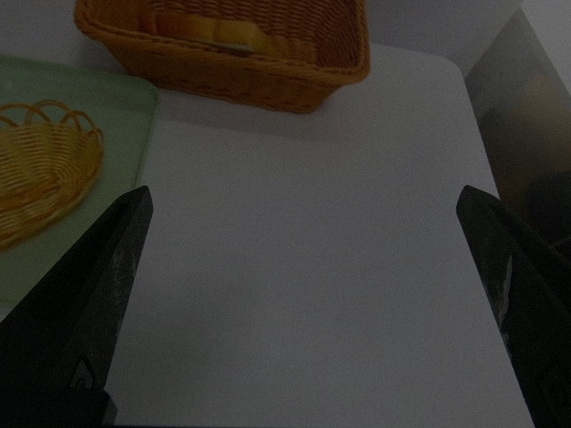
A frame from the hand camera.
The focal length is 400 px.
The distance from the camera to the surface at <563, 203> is 131.5 centimetres.
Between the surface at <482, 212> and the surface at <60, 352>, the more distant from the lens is the surface at <482, 212>.
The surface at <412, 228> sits 42.9 centimetres from the camera.
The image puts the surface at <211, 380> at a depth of 31.2 centimetres.
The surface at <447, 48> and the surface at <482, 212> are 57.5 centimetres apart.
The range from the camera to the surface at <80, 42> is 46.5 centimetres.
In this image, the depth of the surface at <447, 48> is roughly 59.4 centimetres.
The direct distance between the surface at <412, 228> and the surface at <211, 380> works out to 25.3 centimetres.
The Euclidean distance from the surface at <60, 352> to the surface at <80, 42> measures 50.6 centimetres.
